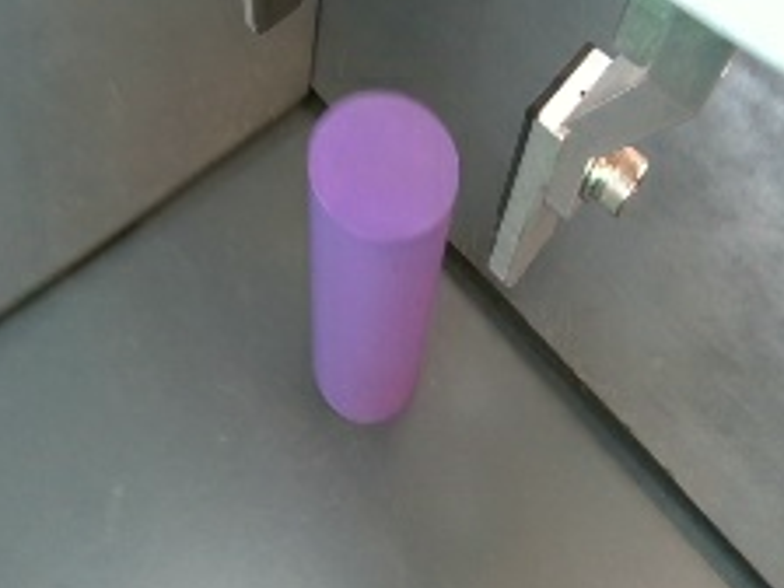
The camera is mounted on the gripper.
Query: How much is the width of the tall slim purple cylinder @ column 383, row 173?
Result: For the tall slim purple cylinder @ column 383, row 173, the width is 4cm.
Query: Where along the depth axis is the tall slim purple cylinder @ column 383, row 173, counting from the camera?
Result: The tall slim purple cylinder @ column 383, row 173 is at a depth of 18cm.
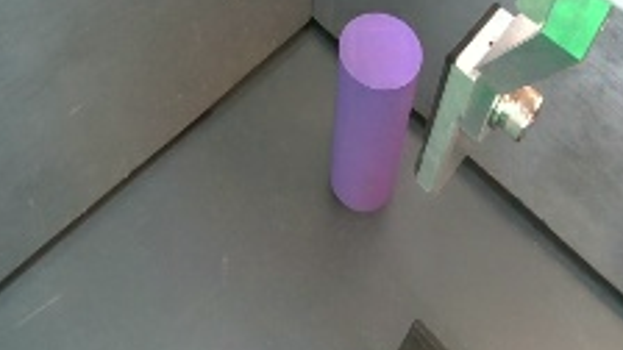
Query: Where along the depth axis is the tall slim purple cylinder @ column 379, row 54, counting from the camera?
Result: The tall slim purple cylinder @ column 379, row 54 is at a depth of 26cm.
